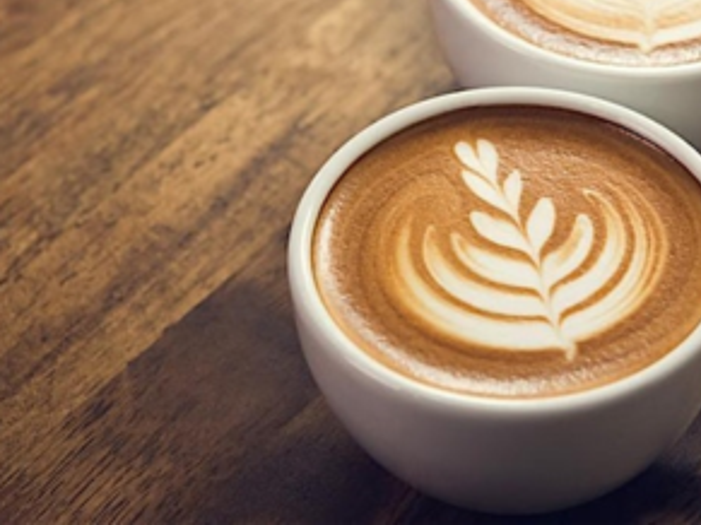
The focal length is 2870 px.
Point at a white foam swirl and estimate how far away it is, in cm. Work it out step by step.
Location: (526, 266)
Edges: (398, 263), (658, 268)
Span in pixels = sqrt((658 - 398)**2 + (268 - 263)**2) = 260 px
Physical span ~ 5.7 cm
Depth = focal length * physical span / span in pixels = 2870 * 5.7 / 260 = 62.9 cm
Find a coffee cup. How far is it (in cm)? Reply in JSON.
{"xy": [535, 297], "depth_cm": 62.3}
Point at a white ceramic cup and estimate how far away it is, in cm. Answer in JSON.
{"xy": [564, 422], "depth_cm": 59.1}
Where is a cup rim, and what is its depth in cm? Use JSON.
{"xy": [511, 97], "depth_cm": 66.2}
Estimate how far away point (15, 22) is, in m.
0.750
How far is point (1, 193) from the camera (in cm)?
70.3
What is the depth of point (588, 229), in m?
0.639
